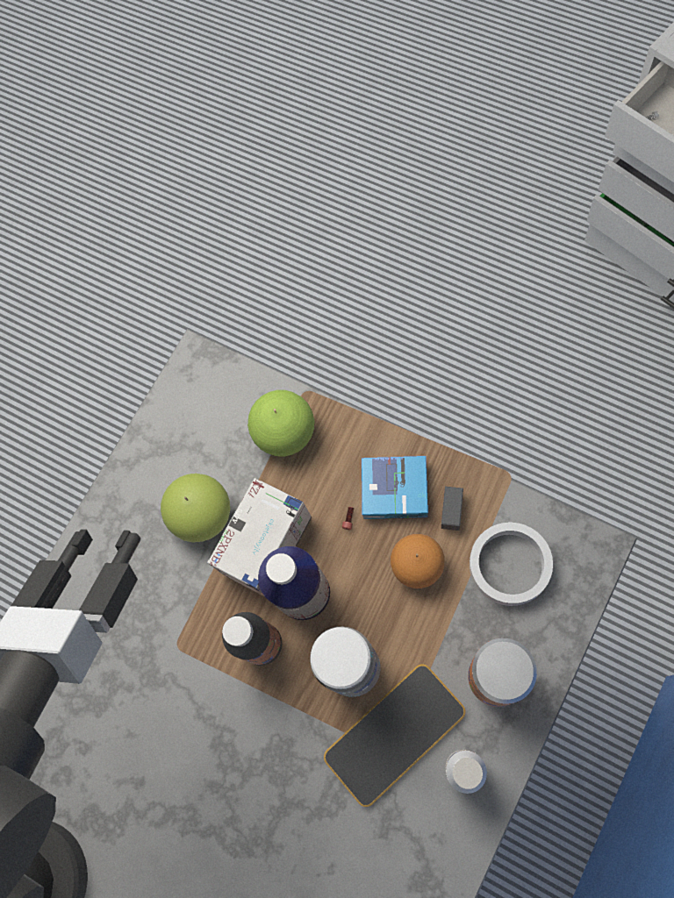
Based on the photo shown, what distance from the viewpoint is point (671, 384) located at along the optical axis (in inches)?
79.66

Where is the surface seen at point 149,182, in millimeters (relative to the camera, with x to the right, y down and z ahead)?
(-488, -694, 2330)

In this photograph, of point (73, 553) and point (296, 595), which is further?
point (296, 595)

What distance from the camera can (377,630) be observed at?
106.5 cm

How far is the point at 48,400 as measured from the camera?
216.9 centimetres

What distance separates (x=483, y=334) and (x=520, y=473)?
0.350 m

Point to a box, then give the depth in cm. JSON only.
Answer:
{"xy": [394, 488], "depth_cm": 108.9}

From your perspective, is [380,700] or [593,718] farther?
[593,718]

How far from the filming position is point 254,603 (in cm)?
109.0

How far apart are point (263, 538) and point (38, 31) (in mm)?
2109

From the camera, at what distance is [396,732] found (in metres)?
1.020

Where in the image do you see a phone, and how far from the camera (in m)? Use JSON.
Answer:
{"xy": [394, 735], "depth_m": 1.019}

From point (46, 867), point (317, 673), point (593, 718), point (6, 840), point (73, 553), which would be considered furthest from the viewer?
point (593, 718)

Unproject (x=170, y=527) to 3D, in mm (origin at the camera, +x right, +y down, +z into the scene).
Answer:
(-199, 94, 1070)

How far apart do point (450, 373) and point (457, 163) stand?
57.0 centimetres

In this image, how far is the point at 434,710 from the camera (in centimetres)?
102.3

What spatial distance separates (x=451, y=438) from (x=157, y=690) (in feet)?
3.685

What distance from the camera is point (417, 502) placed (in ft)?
3.546

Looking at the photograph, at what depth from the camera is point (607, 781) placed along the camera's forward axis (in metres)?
1.788
